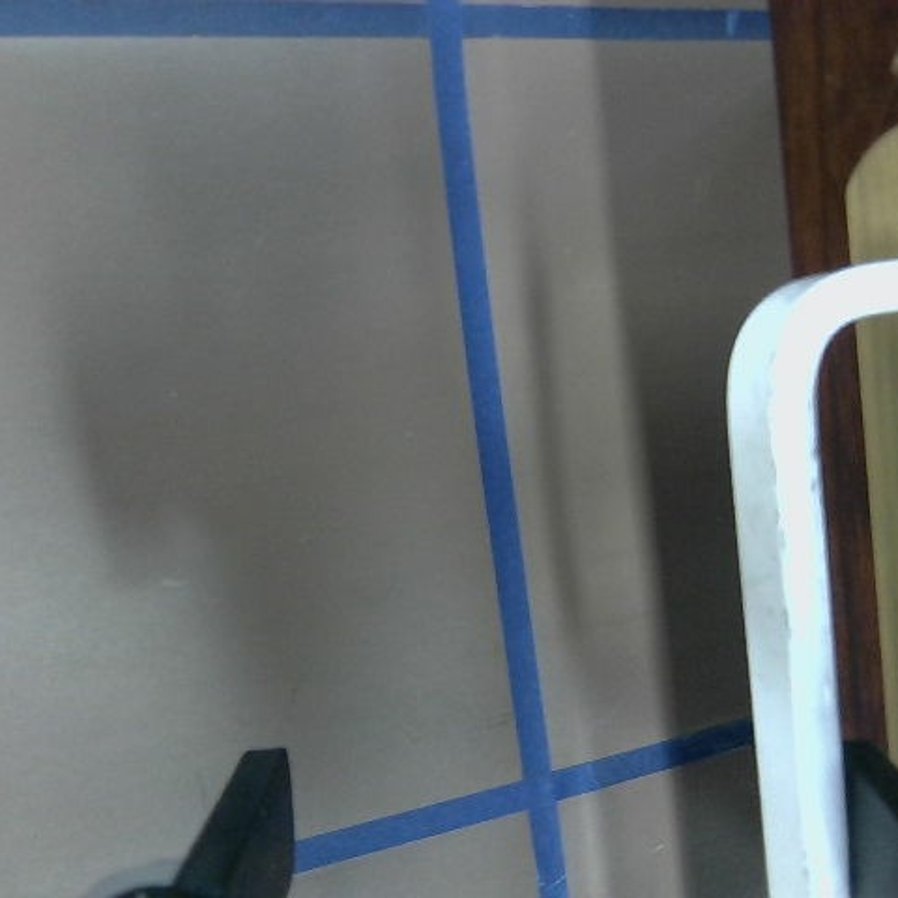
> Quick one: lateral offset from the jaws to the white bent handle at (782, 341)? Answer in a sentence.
The left/right gap between the gripper fingers and the white bent handle at (782, 341) measures 33 millimetres to the right.
